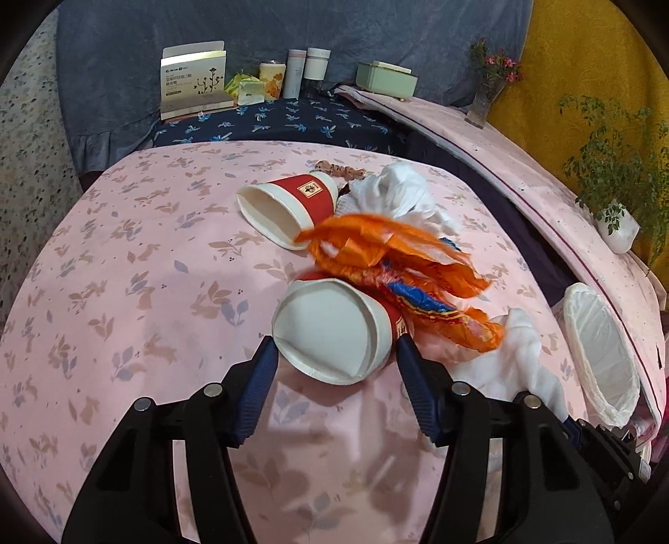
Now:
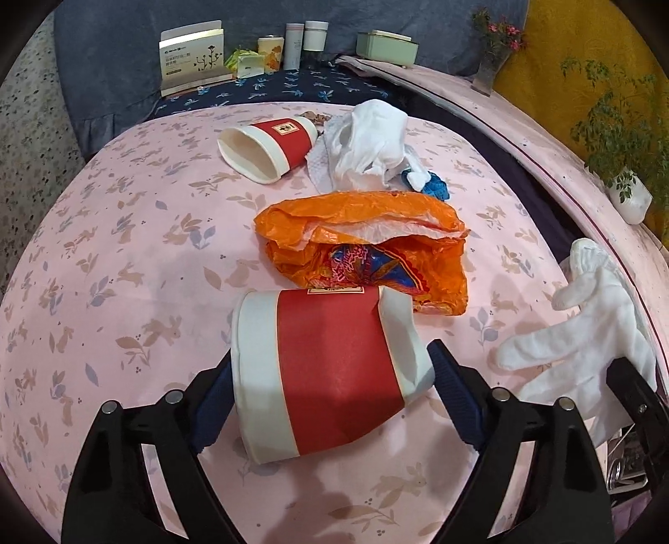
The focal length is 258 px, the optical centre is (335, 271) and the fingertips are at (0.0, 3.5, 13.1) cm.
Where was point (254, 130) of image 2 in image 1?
[277, 190]
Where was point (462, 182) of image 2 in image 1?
[470, 240]
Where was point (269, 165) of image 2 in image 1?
[296, 232]
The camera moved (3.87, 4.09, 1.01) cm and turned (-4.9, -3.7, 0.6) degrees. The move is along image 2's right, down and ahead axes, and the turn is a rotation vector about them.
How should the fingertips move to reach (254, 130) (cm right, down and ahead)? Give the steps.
In image 1: (277, 190)
Lens distortion: too large to triangulate
Depth by eye ~ 19.8 cm
Right of the camera ~ -7.3 cm
Down from the camera ~ -12.7 cm
Offset = (right, down, depth) - fingertips = (-7.3, -12.7, 19.8) - (0.0, 3.5, 13.1) = (-7.3, -16.2, 6.7) cm
Between the fingers? no
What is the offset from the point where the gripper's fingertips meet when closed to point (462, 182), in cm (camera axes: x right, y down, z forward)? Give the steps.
In image 1: (470, 240)
Lens distortion: large, but it mostly cancels out here
Without the rotation = (470, 240) rotated by (4.9, 3.7, -0.6) degrees = (494, 214)
Shift in x = 494 - 462 = 32 px
Pixels from centre = 494 - 335 = 159 px
Depth = (focal length * move right - pixels from centre * move ahead) / shift = (258 * 3.87 - 159 * 1.01) / 32 = (998.46 - 160.59) / 32 = 837.87 / 32 = 26.2 cm
Right of the camera ~ 14.9 cm
Down from the camera ~ -10.5 cm
Offset = (right, down, depth) - fingertips = (14.9, -10.5, 26.2) - (0.0, 3.5, 13.1) = (14.9, -14.0, 13.1) cm
Between the fingers? no
